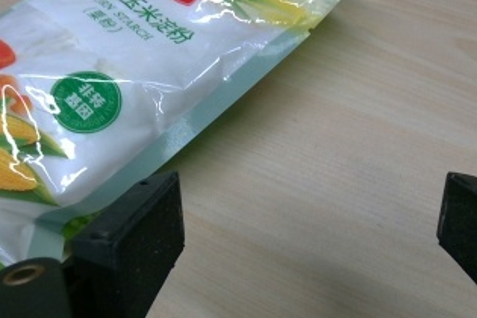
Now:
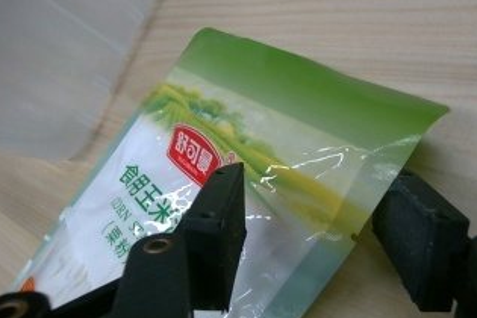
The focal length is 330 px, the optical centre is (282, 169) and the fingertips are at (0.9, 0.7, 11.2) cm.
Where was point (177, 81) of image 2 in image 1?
out of view
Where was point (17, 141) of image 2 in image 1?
out of view
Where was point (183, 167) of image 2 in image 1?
out of view
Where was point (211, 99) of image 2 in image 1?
out of view
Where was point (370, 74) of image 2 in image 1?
out of view
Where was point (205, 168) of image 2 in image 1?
out of view
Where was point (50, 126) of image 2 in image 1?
out of view
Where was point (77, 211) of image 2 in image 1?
[45, 0]
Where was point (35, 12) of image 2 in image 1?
out of view
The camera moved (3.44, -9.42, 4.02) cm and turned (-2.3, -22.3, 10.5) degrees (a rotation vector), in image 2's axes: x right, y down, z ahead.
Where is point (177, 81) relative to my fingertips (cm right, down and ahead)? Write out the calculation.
In image 1: out of view, so can't triangulate
Estimated depth: about 15.8 cm
Right of the camera = (x - centre x) * depth / focal length = (177 - 282) * 15.8 / 330 = -5.0 cm
Down from the camera = (y - centre y) * depth / focal length = (81 - 169) * 15.8 / 330 = -4.2 cm
Offset = (right, down, depth) - fingertips = (-5.0, -4.2, 15.8) - (0.9, 0.7, 11.2) = (-5.9, -4.9, 4.6) cm
Would the fingertips close on that exact spot? no
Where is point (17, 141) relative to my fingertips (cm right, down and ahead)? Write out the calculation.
In image 1: out of view, so can't triangulate
Estimated depth: about 18.3 cm
Right of the camera: about -14.9 cm
Down from the camera: about -1.5 cm
Offset = (right, down, depth) - fingertips = (-14.9, -1.5, 18.3) - (0.9, 0.7, 11.2) = (-15.8, -2.2, 7.1) cm
Would the fingertips close on that exact spot? no
